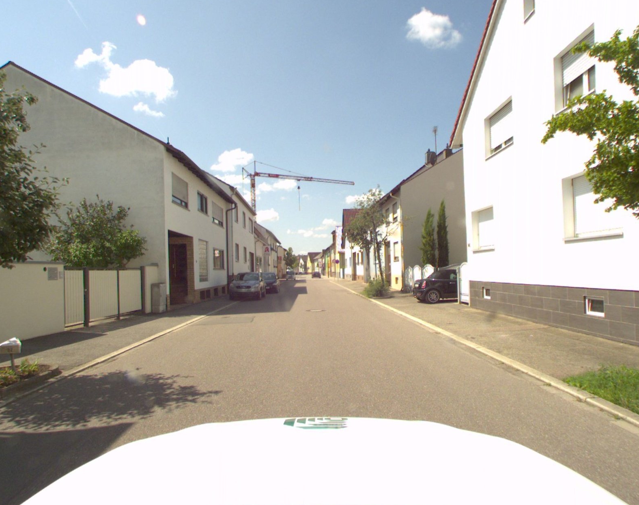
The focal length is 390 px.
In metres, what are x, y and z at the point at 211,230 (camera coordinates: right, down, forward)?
(-6.42, -1.24, 23.15)

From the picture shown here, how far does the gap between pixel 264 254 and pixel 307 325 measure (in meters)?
38.2

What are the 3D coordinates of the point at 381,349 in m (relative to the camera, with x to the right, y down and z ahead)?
(1.17, 1.82, 7.39)

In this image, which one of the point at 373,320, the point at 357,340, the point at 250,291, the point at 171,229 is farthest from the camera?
the point at 250,291

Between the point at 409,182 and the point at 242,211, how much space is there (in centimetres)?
1418

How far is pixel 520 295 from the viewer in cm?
1074

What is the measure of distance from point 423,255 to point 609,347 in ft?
58.2

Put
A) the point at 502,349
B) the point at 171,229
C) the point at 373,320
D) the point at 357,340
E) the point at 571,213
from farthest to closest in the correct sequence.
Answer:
the point at 171,229, the point at 373,320, the point at 571,213, the point at 357,340, the point at 502,349

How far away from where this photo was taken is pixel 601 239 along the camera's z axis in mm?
7735

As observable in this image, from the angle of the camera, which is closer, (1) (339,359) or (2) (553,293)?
(1) (339,359)

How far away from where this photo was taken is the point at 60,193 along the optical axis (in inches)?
249

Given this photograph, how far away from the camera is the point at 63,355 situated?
726 cm

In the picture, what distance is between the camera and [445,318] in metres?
11.5

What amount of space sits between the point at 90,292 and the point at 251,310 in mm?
5911

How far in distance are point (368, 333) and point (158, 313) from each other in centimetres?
909

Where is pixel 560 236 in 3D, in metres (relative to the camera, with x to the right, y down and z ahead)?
(5.42, -0.33, 9.01)

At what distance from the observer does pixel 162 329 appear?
35.7ft

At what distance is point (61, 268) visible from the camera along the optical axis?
1008 centimetres

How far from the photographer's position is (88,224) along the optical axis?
1435 cm

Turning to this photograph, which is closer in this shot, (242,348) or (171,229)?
(242,348)

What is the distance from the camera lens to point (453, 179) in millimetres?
25933

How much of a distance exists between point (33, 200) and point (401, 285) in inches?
911

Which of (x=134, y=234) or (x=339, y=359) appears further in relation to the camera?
(x=134, y=234)
